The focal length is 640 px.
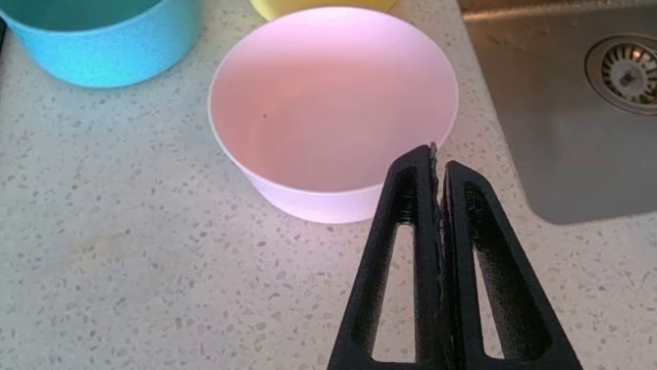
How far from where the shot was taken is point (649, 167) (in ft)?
1.797

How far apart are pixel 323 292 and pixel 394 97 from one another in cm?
11.6

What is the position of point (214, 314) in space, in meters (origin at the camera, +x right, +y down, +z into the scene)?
(-0.052, 0.060, 0.300)

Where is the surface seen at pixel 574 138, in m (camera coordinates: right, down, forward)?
(0.226, -0.042, 0.574)

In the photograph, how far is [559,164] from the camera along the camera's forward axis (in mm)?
555

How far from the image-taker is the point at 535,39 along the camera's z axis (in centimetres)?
66.5

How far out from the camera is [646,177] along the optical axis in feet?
1.778

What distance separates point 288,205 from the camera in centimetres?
31.4

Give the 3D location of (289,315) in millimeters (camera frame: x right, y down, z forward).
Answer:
(-17, 61, 297)

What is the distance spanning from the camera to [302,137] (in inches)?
13.56

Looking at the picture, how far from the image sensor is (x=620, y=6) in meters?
0.690

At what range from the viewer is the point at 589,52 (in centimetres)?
64.8

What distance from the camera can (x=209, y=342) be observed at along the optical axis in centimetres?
29.2

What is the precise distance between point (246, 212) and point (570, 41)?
1.548 feet

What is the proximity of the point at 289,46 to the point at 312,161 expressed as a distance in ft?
0.216
